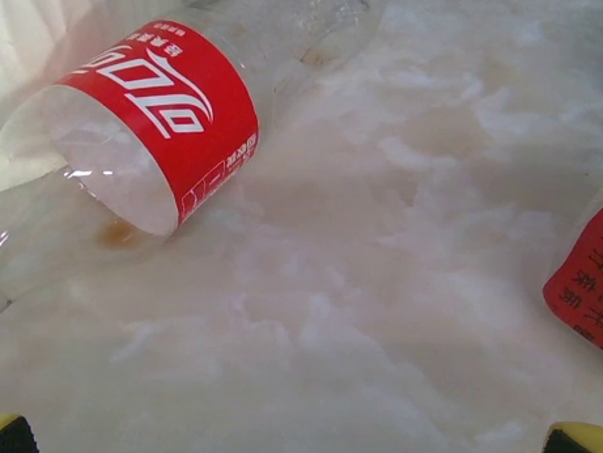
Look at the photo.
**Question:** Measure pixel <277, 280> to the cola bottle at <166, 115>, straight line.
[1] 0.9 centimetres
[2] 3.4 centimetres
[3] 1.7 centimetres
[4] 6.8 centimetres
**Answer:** 4

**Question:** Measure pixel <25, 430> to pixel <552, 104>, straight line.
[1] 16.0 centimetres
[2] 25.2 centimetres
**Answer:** 2

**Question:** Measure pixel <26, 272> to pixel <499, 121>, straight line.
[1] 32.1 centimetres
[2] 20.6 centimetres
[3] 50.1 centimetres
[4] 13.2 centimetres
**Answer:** 2

